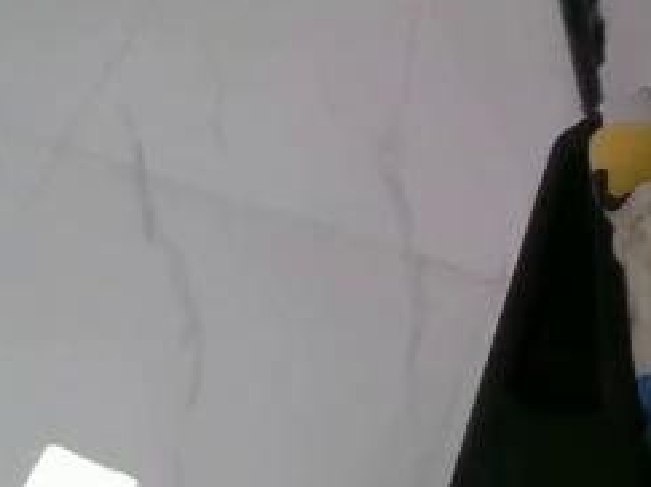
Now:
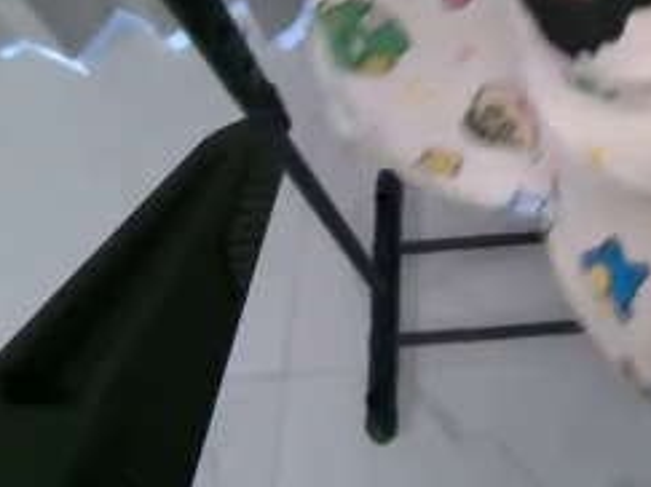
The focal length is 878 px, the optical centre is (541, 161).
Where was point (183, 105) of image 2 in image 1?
out of view
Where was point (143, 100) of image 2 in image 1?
out of view
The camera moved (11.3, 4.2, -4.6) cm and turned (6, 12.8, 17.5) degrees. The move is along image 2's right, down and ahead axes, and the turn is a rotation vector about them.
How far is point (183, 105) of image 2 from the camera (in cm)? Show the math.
Match in image 1: out of view, so can't triangulate
Depth ~ 143.5 cm
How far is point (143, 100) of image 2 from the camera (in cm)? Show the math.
Match in image 1: out of view, so can't triangulate
Depth ~ 144.3 cm
